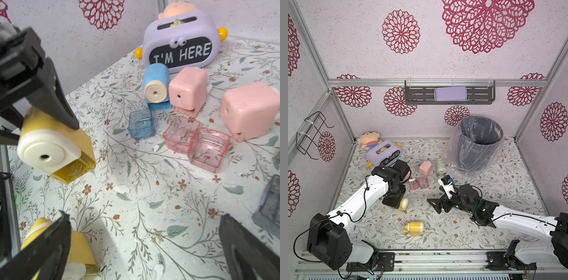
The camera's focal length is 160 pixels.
To line the gripper up with the sharpener @ column 53, row 147, it should move 3.8 inches to the left and 0.3 inches up.
In the pointing direction, the distance still to close between the jaws and the sharpener @ column 53, row 147 is 3.0 inches.
